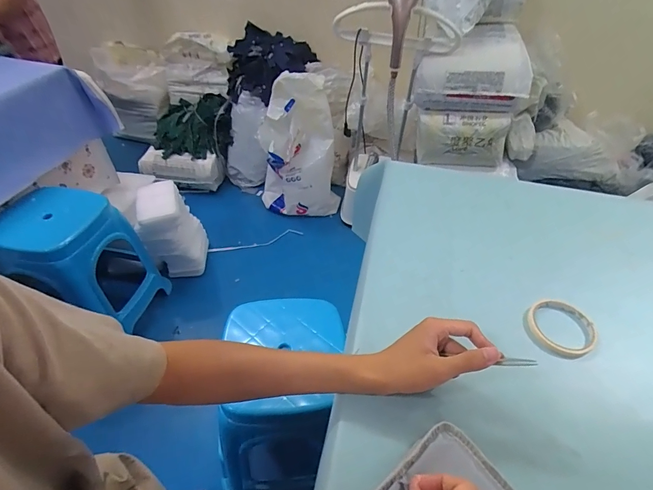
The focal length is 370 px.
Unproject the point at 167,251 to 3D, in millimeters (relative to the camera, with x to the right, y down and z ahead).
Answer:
(-606, 26, 1391)

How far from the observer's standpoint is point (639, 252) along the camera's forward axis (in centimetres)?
64.3

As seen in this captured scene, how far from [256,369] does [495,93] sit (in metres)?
1.338

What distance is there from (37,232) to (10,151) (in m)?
0.227

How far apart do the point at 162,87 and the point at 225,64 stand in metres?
0.410

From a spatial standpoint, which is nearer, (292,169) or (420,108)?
(420,108)

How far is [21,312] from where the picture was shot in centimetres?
26.3

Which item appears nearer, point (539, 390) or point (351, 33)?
point (539, 390)

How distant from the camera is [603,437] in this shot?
0.424 m

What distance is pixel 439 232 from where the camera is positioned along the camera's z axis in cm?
63.4

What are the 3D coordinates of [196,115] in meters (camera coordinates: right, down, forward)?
(-0.669, -0.667, 1.887)

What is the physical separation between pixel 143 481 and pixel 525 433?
1.630ft

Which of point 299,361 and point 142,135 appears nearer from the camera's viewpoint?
point 299,361

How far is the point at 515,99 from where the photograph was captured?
133.2cm

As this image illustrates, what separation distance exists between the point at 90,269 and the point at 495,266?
1.109 meters

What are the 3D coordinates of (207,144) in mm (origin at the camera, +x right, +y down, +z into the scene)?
(-630, -530, 1935)

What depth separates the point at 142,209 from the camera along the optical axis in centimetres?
131.8

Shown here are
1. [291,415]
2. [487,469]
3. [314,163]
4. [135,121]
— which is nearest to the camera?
[487,469]

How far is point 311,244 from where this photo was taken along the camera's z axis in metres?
1.699

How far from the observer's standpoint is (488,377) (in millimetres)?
456

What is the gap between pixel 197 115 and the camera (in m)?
1.895

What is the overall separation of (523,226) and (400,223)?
24.3cm

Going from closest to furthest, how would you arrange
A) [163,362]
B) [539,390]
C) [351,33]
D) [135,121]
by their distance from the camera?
[163,362] < [539,390] < [351,33] < [135,121]
